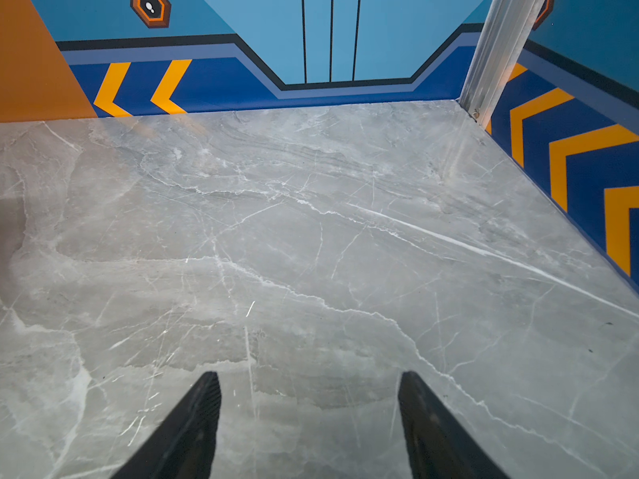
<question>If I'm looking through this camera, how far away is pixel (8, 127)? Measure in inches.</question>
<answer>Looks like 14.1 in.</answer>
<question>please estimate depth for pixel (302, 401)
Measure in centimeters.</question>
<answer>Depth: 15.6 cm.</answer>
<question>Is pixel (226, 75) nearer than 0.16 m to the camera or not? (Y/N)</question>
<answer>N</answer>
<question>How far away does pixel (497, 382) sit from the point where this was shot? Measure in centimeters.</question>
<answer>I'd estimate 16.2 cm.</answer>
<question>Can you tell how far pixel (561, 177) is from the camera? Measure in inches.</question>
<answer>12.4 in, roughly.</answer>
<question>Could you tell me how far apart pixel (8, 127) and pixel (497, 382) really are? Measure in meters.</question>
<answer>I'd say 0.608 m.</answer>
